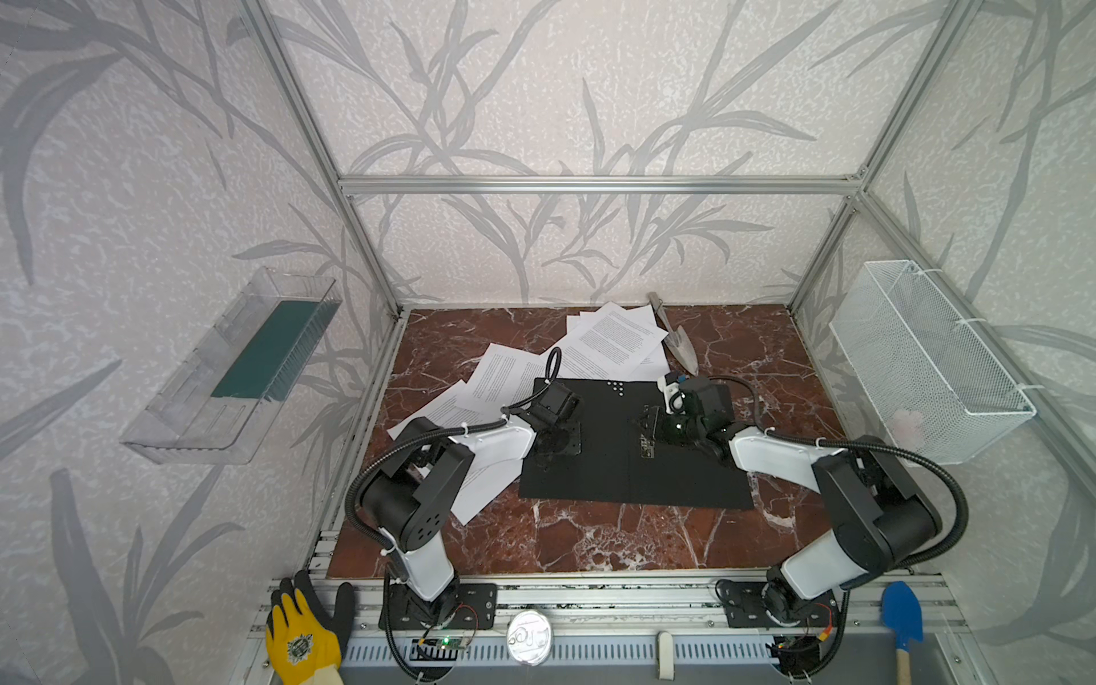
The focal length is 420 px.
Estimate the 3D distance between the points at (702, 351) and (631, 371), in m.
0.21
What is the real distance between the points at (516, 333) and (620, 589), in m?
0.68
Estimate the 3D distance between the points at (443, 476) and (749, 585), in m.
0.63
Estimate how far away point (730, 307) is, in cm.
124.0
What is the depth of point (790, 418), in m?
1.01
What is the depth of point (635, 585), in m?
0.79
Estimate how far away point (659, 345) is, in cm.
113.7
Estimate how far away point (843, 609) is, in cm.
74.2
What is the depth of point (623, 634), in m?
0.73
